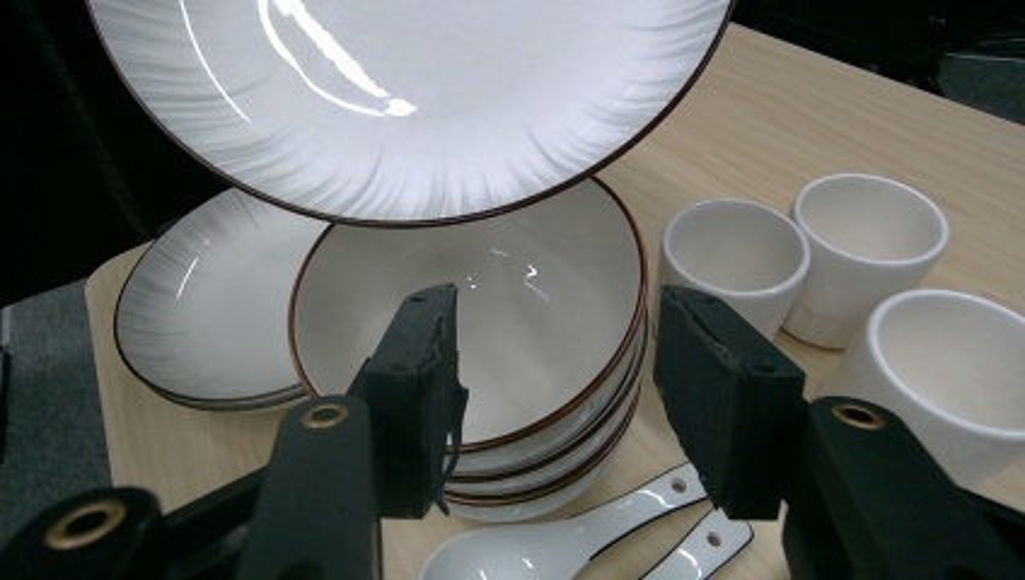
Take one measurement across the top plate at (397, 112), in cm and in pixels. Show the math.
Real span ≈ 13.4 cm
Opposite edges: (151, 112), (666, 112)
Apparent span = 666 - 151 = 515 px
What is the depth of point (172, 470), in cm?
26.6
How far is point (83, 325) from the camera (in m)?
1.197
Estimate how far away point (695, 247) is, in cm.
26.8
